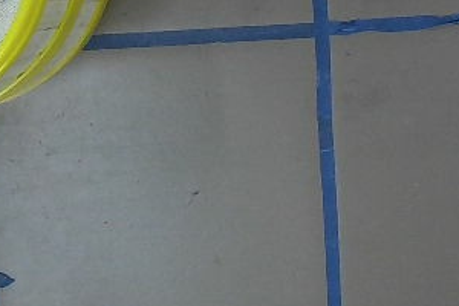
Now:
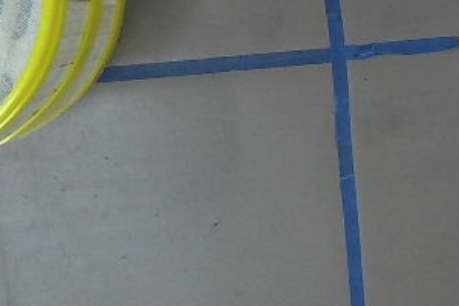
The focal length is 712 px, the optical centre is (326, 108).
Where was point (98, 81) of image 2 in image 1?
[85, 49]
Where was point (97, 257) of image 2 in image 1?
[79, 221]
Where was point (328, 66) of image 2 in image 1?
[311, 41]
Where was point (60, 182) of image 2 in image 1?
[45, 147]
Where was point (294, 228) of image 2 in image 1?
[273, 199]
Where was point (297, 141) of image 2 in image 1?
[279, 114]
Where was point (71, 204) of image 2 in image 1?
[55, 168]
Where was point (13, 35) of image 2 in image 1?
out of view
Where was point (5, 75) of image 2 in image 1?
out of view
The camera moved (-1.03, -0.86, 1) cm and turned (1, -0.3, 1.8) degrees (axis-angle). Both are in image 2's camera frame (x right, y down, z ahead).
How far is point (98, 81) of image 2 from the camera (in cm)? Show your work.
Same point in image 1: (85, 49)
Lens distortion: small
Without the rotation = (85, 49) rotated by (-1, 0.3, -1.8) degrees = (88, 69)
Parallax in y = 69 - 81 = -12 px
Pixels from centre = 69 - 108 = -39 px
Depth = (focal length * move down - pixels from centre * move ahead) / parallax = (712 * (-0.86) - (-39) * 1) / (-12) = (-612.32 - (-39)) / (-12) = -573.32 / (-12) = 47.8 cm
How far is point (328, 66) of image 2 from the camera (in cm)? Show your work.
Same point in image 1: (311, 41)
Lens distortion: small
Without the rotation = (311, 41) rotated by (-1, 0.3, -1.8) degrees = (313, 54)
Parallax in x = 313 - 328 = -15 px
Pixels from centre = 313 - 326 = -13 px
Depth = (focal length * move right - pixels from centre * move ahead) / parallax = (712 * (-1.03) - (-13) * 1) / (-15) = (-733.36 - (-13)) / (-15) = -720.36 / (-15) = 48.0 cm
